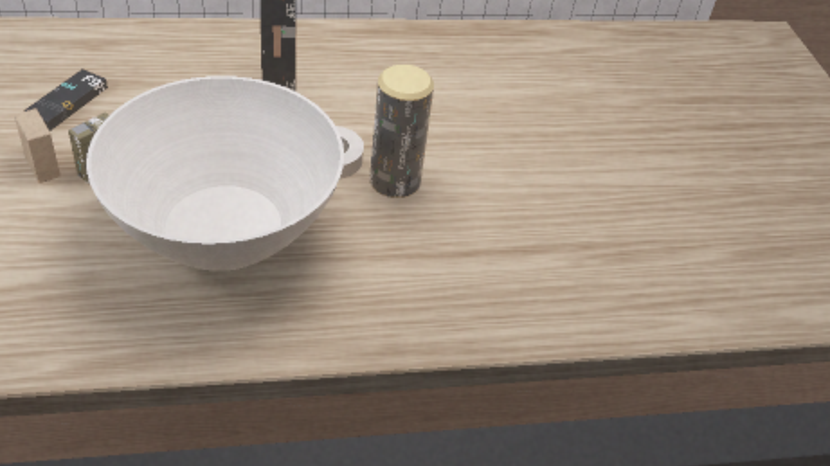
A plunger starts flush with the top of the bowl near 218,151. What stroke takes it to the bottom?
9 centimeters

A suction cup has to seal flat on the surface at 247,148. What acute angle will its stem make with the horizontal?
35 deg

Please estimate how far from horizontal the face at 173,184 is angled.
52 deg

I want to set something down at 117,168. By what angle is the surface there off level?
63 deg

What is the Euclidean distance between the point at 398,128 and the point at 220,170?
19 centimeters

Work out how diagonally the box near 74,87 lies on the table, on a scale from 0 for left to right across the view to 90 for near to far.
64 deg

